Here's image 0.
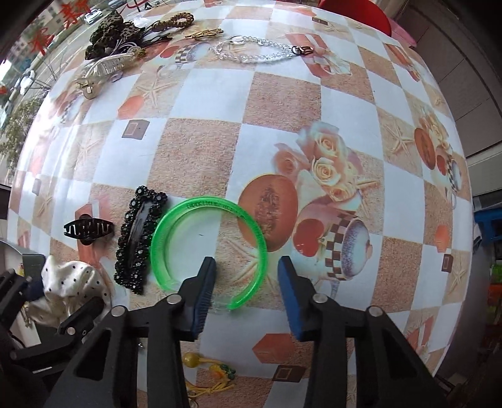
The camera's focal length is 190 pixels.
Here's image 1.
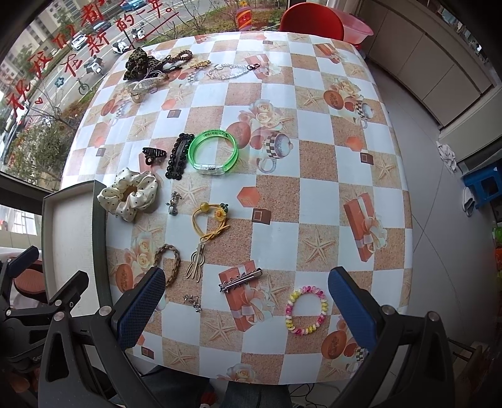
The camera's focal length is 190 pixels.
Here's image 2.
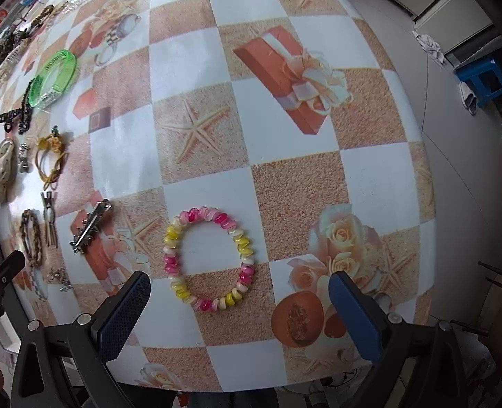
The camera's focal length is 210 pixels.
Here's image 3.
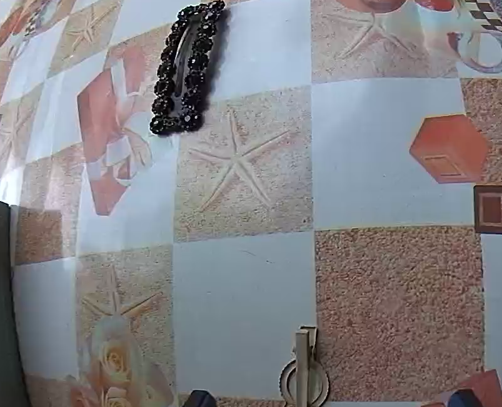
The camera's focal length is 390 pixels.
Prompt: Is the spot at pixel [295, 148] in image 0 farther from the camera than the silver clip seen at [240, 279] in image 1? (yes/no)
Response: No

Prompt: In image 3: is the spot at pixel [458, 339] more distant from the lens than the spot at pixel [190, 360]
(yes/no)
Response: No

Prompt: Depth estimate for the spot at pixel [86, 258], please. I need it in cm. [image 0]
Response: About 12.8 cm

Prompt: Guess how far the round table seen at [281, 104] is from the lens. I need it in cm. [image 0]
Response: About 14.3 cm

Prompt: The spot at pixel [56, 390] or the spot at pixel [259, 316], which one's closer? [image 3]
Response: The spot at pixel [259, 316]

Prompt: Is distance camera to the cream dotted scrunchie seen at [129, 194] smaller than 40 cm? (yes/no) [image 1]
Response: Yes

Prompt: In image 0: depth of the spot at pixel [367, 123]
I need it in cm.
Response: About 14.1 cm

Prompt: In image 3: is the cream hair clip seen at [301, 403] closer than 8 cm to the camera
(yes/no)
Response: No

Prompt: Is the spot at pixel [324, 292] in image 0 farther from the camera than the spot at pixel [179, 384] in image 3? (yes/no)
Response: No

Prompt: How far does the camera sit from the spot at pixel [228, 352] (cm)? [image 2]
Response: About 14.4 cm

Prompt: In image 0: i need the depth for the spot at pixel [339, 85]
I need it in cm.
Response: About 14.7 cm

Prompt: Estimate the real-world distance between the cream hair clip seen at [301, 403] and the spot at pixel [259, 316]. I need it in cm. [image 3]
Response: About 3.9 cm

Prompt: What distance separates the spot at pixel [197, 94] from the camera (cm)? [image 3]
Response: About 18.2 cm

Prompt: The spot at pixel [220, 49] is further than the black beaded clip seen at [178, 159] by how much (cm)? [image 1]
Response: About 5.9 cm

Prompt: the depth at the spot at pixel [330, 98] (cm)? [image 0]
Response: About 14.4 cm

